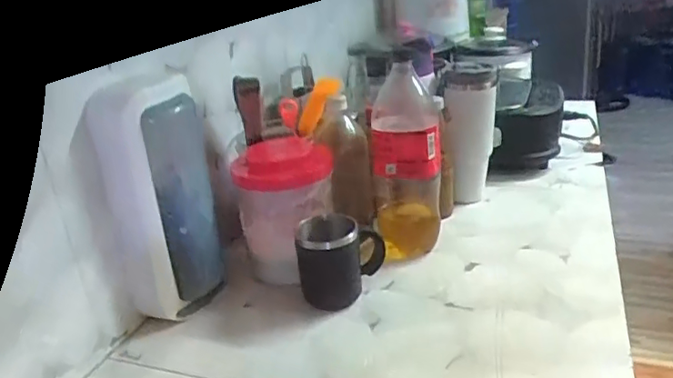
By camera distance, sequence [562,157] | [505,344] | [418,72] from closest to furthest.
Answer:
[505,344], [418,72], [562,157]

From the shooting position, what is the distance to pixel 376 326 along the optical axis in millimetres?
710

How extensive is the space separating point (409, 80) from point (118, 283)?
1.628 feet

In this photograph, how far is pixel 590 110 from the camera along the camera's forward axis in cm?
155.0

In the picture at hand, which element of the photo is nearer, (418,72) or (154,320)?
(154,320)

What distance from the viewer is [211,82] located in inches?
36.23

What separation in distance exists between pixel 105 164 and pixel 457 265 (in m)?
0.492

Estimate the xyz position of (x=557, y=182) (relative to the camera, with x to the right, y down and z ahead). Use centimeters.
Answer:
(41.3, -1.3, 105.4)

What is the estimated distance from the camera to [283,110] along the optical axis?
0.895m

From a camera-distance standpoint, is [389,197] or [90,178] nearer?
[90,178]

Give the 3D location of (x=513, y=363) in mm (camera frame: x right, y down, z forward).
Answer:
(197, 194, 630)

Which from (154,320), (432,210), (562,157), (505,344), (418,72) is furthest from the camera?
(562,157)

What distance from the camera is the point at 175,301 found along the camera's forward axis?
75.1 cm

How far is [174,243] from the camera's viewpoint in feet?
2.390

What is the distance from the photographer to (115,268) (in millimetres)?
707

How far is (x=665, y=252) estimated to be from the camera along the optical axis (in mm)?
2339

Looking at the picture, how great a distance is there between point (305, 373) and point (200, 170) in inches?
11.65

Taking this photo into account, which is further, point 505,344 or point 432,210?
point 432,210

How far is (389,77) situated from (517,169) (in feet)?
1.165

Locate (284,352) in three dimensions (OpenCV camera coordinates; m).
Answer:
(-0.062, 0.193, 0.667)

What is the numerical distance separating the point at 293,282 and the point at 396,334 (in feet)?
0.563

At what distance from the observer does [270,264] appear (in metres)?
0.795

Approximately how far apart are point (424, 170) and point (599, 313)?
29.0 cm
